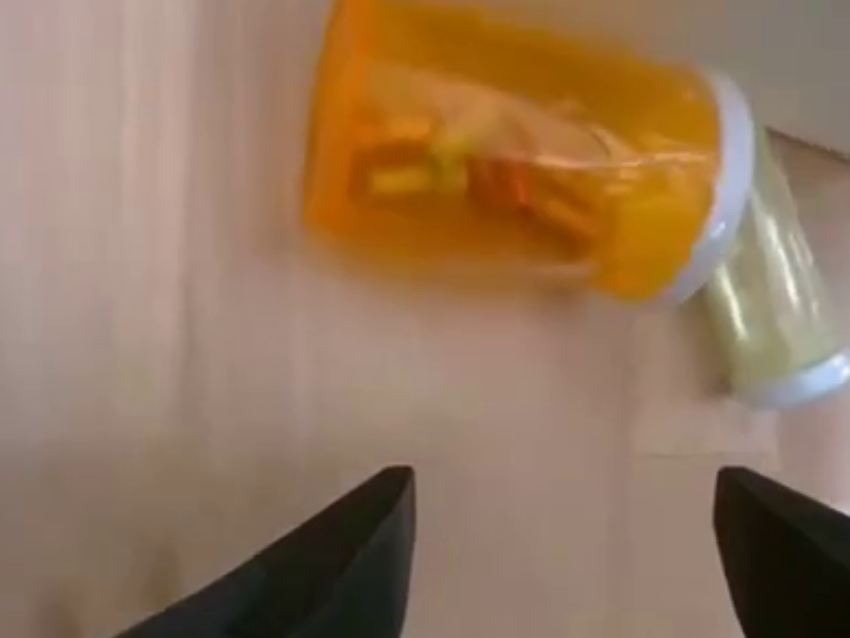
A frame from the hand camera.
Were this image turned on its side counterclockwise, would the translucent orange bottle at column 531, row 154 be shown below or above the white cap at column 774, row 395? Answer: below
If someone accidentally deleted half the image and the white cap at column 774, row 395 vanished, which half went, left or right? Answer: right
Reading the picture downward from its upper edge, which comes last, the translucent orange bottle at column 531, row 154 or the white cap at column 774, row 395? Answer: the white cap
